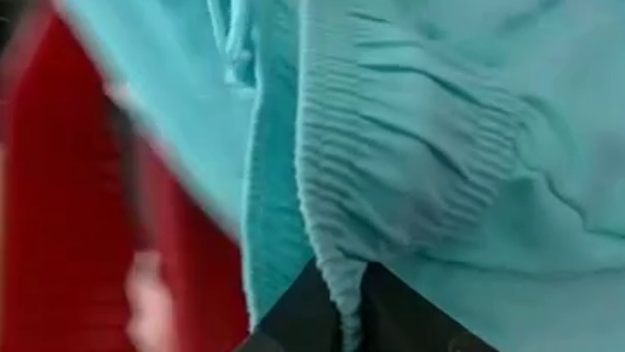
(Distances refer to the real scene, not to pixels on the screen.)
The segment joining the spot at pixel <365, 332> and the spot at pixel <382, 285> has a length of 0.009 meters.
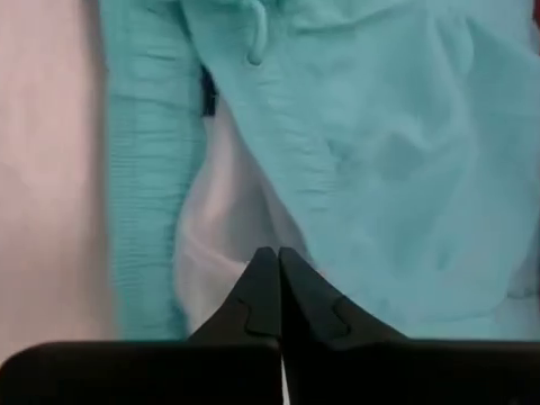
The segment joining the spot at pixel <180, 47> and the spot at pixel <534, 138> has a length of 0.340 meters.
